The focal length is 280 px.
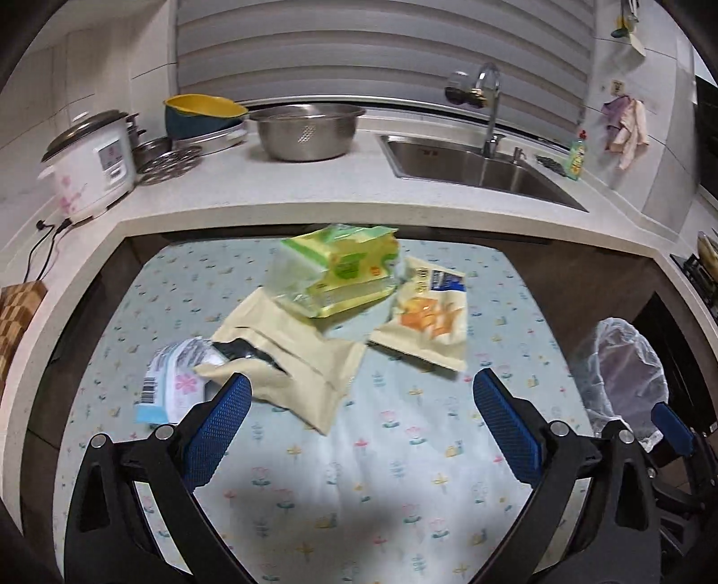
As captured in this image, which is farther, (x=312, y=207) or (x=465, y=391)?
(x=312, y=207)

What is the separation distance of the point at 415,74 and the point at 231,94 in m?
0.646

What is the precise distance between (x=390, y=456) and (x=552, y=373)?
0.759 ft

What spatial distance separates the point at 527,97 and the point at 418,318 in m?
1.106

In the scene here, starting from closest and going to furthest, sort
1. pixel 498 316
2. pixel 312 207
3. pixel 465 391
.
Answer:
pixel 465 391 → pixel 498 316 → pixel 312 207

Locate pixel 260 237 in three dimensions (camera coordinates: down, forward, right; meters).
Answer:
(-0.096, 0.460, -0.176)

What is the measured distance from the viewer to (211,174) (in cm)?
51.4

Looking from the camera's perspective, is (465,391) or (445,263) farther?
(445,263)

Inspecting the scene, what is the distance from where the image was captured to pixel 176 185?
0.484m

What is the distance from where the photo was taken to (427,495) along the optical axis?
7.55 inches

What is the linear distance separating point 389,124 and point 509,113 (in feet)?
1.679

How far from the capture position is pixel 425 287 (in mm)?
318

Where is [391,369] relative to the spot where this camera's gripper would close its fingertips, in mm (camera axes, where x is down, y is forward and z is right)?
(49, 158, 34)

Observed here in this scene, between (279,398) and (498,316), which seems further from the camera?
(498,316)

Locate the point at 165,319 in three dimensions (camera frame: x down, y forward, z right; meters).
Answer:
(0.039, 0.321, -0.276)

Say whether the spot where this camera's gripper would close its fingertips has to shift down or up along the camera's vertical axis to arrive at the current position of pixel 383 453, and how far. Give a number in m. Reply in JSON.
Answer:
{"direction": "down", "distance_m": 0.113}

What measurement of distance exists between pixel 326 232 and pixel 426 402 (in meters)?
0.201

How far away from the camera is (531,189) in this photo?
2.496 ft

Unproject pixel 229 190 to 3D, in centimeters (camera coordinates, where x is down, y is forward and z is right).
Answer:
(-18.8, 44.8, -24.3)

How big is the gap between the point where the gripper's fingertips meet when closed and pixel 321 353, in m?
0.128

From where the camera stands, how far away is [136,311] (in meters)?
0.326

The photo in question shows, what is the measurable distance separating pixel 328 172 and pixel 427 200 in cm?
20.7

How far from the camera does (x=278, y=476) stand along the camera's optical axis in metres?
0.200

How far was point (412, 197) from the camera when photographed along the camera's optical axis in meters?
0.448

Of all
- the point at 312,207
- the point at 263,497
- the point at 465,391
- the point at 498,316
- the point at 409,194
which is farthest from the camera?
the point at 409,194

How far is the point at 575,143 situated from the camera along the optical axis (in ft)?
2.362

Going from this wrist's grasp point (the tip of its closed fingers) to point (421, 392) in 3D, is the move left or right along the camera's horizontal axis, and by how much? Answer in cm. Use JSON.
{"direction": "right", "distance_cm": 6.4}
